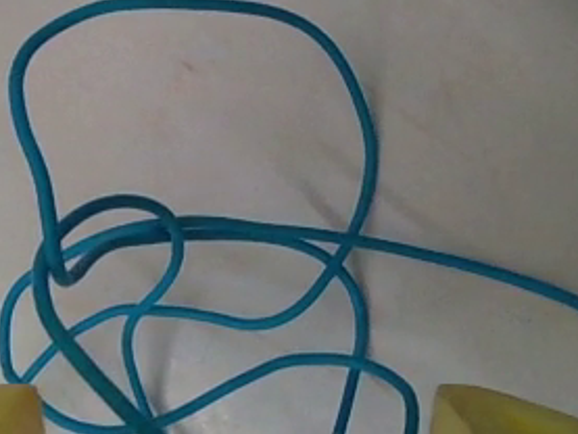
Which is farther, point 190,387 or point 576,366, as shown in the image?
point 190,387

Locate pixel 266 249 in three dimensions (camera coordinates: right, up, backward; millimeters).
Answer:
(-4, -5, -143)

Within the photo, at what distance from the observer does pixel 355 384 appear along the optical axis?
140mm

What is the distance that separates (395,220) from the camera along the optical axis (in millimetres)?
134

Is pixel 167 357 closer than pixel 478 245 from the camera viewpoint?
No

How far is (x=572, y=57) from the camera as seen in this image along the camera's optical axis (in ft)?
0.400

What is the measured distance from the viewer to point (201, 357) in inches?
5.88

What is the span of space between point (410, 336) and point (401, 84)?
4.0 centimetres

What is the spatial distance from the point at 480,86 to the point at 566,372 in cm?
4.4

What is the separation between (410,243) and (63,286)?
68 mm

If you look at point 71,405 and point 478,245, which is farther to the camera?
point 71,405

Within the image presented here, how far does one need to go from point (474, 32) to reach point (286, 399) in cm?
6.8

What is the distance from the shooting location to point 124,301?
6.08 inches

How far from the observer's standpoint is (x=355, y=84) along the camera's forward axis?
13.4 cm

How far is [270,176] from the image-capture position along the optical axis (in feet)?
0.464

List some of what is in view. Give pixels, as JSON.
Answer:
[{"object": "blue cable", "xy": [188, 280]}]

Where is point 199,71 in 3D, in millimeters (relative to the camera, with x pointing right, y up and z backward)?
(-16, 26, -144)

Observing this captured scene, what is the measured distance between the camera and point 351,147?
0.445 ft
